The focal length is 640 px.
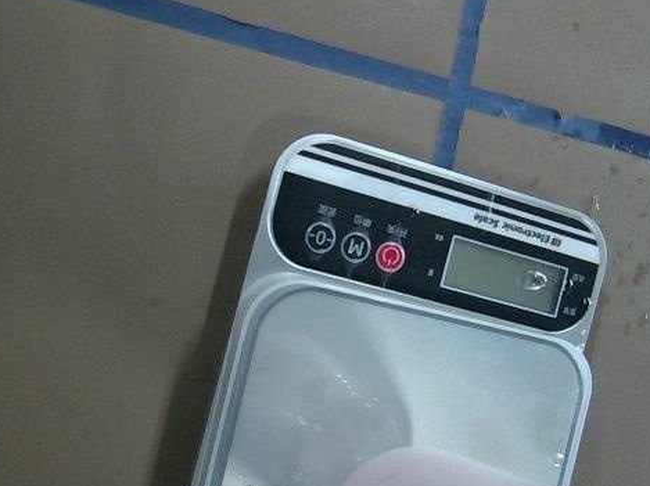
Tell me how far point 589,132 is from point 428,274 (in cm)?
10.7

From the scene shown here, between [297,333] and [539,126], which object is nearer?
[297,333]

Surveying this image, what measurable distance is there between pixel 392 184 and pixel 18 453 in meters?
0.18

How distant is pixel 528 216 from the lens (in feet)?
0.88

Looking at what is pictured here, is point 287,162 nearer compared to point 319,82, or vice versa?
point 287,162

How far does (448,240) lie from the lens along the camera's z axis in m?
0.26

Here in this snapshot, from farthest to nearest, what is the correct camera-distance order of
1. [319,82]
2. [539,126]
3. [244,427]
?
[539,126], [319,82], [244,427]

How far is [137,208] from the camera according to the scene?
0.806 feet

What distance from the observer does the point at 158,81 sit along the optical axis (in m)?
0.25

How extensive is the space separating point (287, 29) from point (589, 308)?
170 mm

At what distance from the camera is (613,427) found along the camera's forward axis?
30.6cm

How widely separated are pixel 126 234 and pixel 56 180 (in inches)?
1.27

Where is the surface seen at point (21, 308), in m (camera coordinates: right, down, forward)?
(-0.113, 0.024, 0.234)

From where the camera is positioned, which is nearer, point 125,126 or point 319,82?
point 125,126

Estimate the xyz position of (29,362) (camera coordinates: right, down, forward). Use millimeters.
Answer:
(-111, 45, 235)

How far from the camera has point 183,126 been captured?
0.25 meters

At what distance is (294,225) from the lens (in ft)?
0.80

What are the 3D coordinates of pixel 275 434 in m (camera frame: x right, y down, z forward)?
(-0.018, 0.069, 0.229)

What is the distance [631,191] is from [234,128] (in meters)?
0.18

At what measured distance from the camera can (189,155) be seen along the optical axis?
0.822 feet

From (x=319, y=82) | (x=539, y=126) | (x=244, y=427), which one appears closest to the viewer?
(x=244, y=427)

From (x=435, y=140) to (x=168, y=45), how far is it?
0.379ft

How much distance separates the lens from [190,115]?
251mm
